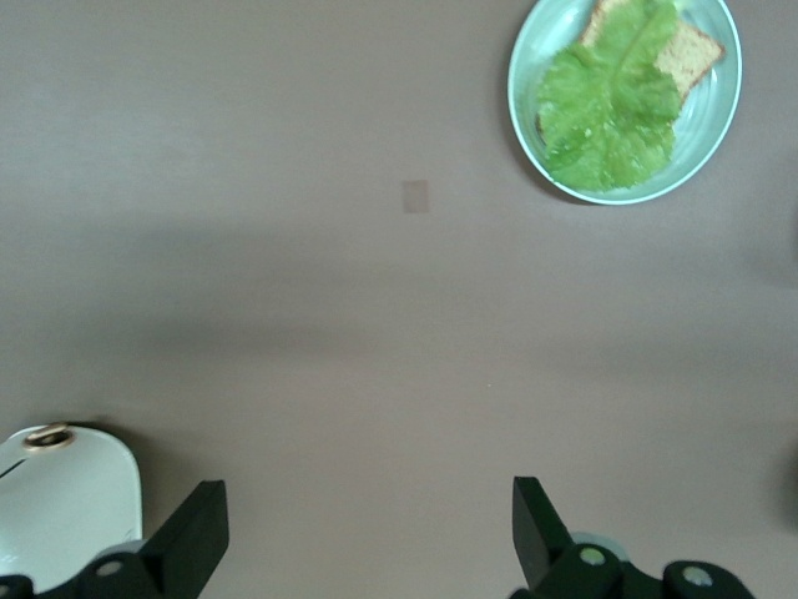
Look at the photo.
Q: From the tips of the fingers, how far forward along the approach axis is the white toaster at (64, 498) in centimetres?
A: 23 cm
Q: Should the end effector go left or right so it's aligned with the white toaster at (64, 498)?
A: Left
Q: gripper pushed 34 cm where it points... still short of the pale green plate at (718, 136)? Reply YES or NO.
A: NO
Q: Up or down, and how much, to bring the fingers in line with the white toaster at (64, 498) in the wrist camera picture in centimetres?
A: Down: 12 cm
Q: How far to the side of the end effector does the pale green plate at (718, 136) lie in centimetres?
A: Right: 28 cm
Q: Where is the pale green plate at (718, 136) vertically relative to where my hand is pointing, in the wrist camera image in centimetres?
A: Up: 18 cm
